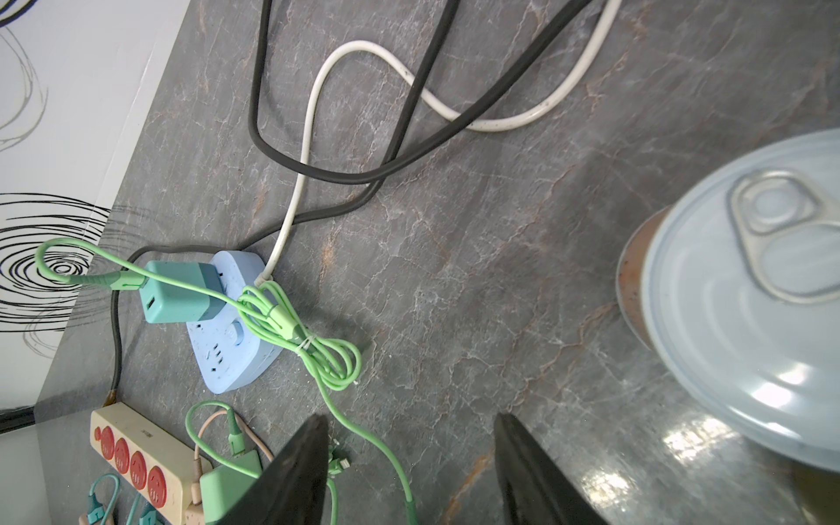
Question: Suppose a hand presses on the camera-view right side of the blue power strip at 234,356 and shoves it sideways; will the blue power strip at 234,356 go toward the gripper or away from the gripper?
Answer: away from the gripper

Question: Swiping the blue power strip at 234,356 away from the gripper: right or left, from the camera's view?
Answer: left

